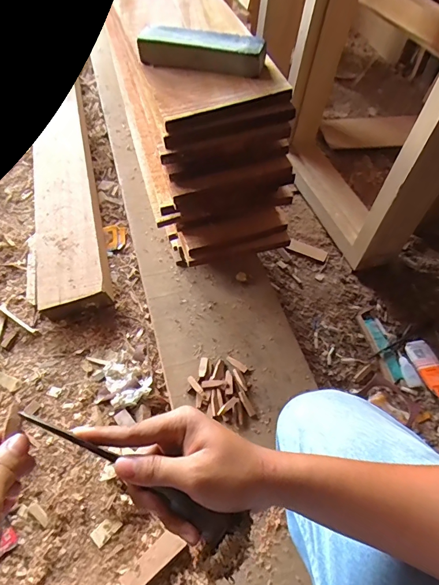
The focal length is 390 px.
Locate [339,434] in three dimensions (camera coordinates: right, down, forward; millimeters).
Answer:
(130, 154, 420)

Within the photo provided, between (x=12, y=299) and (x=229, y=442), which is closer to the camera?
(x=229, y=442)

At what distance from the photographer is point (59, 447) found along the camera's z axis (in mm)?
718

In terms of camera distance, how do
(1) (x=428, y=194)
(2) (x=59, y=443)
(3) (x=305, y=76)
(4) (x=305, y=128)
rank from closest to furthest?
(2) (x=59, y=443) < (1) (x=428, y=194) < (3) (x=305, y=76) < (4) (x=305, y=128)

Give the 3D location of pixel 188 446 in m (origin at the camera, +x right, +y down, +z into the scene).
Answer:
(-0.024, 0.117, 0.296)

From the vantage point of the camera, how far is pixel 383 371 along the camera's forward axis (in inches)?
31.49

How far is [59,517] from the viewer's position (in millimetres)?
656

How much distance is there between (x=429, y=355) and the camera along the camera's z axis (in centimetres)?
80.9

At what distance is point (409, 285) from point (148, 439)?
78.7 cm

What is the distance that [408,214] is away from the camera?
0.898 m

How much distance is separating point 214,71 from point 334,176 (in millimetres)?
554

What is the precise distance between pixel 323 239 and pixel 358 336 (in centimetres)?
27.2

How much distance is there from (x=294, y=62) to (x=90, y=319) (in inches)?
31.21

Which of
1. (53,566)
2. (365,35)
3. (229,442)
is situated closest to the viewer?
(229,442)

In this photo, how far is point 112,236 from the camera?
98.0 cm

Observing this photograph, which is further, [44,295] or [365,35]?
[365,35]

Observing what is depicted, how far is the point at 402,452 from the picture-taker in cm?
40.2

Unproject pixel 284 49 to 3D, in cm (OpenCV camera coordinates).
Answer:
(18.0, -67.4, 107.5)

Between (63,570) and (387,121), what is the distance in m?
1.437

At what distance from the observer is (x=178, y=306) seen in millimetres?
836

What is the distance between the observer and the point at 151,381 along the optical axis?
0.758m

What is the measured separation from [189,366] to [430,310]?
0.556 metres

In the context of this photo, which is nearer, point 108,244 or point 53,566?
point 53,566
